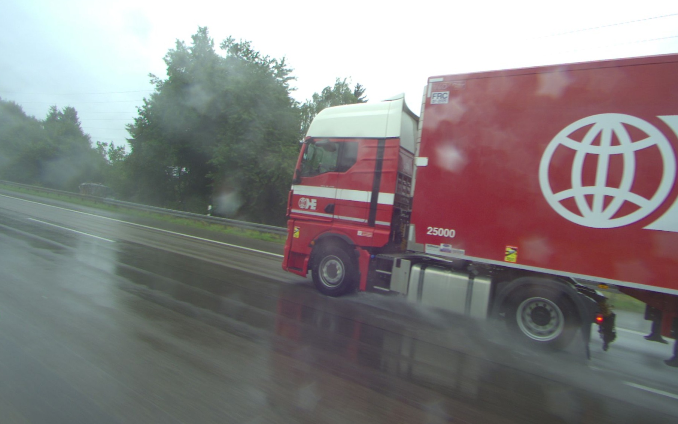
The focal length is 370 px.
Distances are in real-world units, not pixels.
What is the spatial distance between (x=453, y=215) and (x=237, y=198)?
27.2m

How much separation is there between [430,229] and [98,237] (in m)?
10.2

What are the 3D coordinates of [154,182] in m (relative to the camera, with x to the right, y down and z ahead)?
(-18.47, -2.85, 37.45)

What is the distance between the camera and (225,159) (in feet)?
92.2

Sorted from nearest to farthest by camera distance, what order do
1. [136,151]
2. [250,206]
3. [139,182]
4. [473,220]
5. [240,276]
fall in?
[473,220], [240,276], [250,206], [136,151], [139,182]

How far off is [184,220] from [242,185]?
7.97 m

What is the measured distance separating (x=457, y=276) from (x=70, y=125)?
64.2 metres

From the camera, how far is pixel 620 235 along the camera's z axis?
15.5 feet

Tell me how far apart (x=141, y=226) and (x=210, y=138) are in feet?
64.9

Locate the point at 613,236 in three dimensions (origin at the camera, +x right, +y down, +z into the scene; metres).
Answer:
(3.62, 0.31, 4.79)

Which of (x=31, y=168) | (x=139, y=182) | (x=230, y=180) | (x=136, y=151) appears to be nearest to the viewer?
(x=230, y=180)

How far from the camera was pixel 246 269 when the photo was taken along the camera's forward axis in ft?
29.3

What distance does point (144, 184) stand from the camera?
124 feet

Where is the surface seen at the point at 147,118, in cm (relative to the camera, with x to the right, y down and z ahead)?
(-1684, -794, 3303)

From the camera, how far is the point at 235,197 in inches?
1220

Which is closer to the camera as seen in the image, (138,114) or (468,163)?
(468,163)

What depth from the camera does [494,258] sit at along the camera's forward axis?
18.4ft

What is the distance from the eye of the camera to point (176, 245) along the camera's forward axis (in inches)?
460

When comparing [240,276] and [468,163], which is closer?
[468,163]

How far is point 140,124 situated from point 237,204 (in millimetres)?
10702

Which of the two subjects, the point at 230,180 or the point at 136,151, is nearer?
the point at 230,180

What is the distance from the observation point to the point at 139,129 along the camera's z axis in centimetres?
3283

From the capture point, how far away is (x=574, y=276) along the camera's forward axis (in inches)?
194
